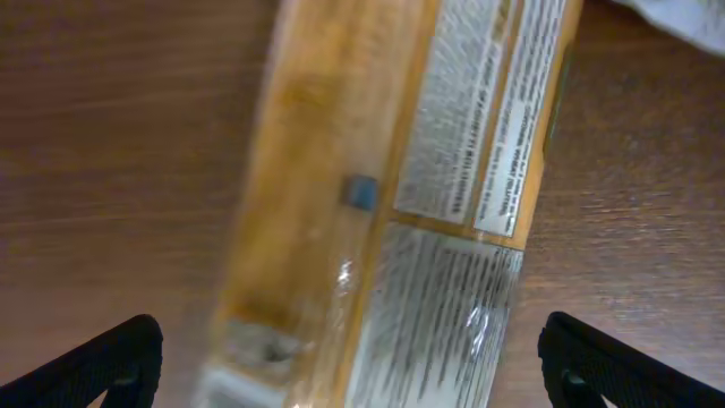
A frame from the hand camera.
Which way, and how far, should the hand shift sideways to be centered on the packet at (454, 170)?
right: 2.5 centimetres
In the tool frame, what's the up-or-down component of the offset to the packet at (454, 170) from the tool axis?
up: 3.8 centimetres
